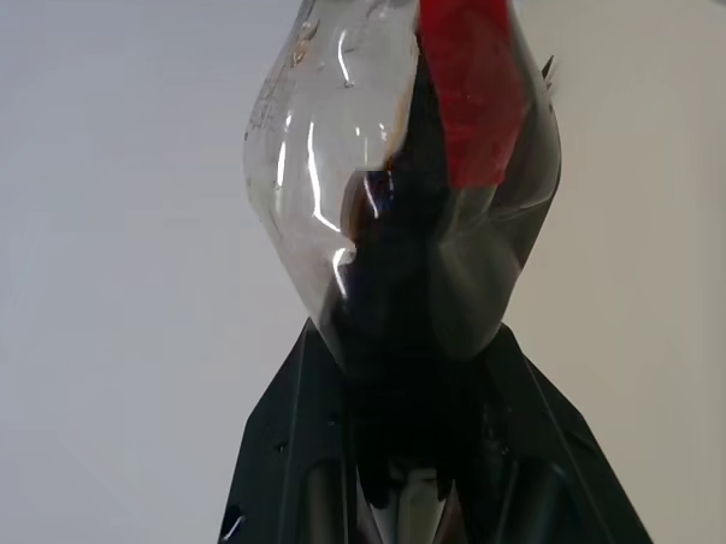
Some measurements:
If I'm looking through this camera, how far away is the surface at (x=312, y=300)?
(A) 6.9 in (B) 1.6 in (C) 2.6 in (D) 4.2 in
C
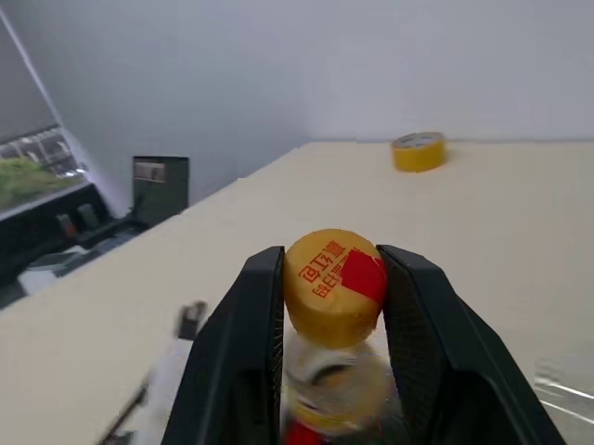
If I'm looking through this camera, how far away is the yellow cap seen at (x=334, y=286)?
(A) 3.4 in (B) 6.2 in (C) 1.0 in (D) 1.8 in
A
